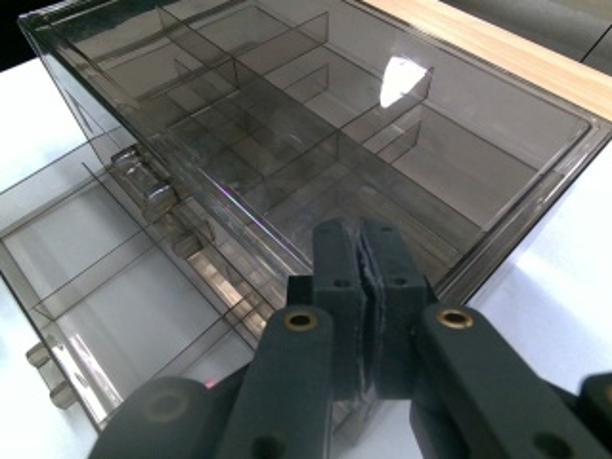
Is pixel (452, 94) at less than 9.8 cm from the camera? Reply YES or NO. NO
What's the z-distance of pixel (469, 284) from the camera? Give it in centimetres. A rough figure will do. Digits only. 11
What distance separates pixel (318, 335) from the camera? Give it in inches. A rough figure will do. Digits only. 3
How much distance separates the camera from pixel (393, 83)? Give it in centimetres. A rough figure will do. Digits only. 22
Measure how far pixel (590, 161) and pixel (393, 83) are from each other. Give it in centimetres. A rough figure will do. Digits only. 11
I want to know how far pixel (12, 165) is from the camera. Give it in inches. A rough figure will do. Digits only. 11
